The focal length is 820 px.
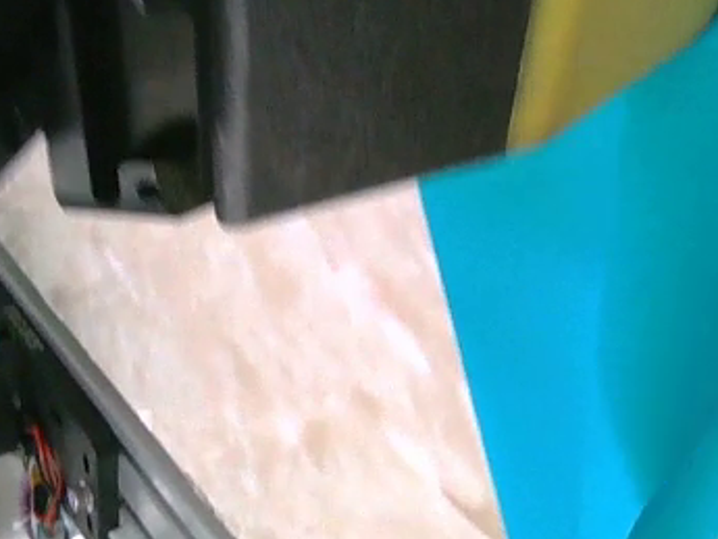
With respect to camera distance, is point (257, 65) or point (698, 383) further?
point (698, 383)

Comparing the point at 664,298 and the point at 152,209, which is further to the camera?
the point at 664,298

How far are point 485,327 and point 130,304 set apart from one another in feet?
0.584

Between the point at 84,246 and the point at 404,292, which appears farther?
the point at 84,246

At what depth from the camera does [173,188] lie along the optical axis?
10.1cm

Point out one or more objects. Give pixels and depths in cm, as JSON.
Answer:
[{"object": "paper", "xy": [669, 281], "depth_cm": 12.2}]

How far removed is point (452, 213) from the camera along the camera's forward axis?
0.513 ft

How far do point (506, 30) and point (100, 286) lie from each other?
261 millimetres

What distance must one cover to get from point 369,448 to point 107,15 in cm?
12.8

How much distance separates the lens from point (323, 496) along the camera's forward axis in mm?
216

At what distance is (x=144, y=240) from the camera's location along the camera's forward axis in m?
0.276

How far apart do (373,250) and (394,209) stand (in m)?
0.013

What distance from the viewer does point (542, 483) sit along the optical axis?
151mm

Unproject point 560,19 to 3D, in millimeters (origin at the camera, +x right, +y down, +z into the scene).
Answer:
(21, -26, 84)

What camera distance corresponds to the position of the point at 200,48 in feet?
0.305

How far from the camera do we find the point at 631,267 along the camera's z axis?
0.126m

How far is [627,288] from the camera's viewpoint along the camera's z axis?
128 millimetres

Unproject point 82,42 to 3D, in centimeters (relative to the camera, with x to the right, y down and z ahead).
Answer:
(-3.0, -2.5, 9.1)
